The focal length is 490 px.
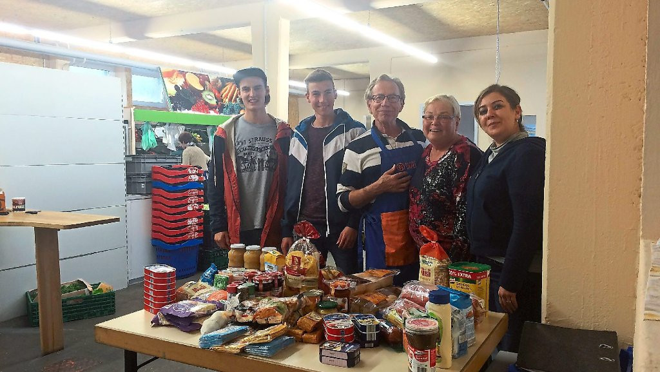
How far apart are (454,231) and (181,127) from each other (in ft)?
17.2

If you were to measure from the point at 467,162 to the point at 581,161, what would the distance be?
626mm

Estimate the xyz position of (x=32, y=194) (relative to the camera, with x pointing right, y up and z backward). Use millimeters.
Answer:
(-2952, -83, -4898)

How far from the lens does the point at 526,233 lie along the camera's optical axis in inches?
83.4

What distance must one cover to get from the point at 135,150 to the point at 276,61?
7.21 feet

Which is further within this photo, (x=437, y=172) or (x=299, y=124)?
(x=299, y=124)

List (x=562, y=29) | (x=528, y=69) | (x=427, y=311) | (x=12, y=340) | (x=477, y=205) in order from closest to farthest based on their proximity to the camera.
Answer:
1. (x=427, y=311)
2. (x=562, y=29)
3. (x=477, y=205)
4. (x=12, y=340)
5. (x=528, y=69)

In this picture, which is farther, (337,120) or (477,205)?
(337,120)

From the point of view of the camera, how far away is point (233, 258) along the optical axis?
238cm

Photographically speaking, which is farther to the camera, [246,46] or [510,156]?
[246,46]

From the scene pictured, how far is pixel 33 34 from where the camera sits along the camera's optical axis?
7.04 meters

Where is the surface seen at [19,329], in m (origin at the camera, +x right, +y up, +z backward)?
(-2.78, -1.28, -4.42)

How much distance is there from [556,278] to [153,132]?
221 inches

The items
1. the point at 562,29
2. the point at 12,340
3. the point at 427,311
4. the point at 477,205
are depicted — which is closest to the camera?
the point at 427,311

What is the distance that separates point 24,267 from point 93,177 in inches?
45.5

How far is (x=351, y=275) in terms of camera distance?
225 cm

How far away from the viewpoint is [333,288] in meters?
1.96

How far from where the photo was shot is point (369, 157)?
2.74 meters

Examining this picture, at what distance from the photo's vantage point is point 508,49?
1028cm

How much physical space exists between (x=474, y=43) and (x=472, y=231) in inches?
370

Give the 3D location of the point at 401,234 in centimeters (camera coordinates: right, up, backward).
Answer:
(38, -26, -263)

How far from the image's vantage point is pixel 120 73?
367 inches

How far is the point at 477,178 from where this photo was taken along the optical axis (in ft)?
7.50
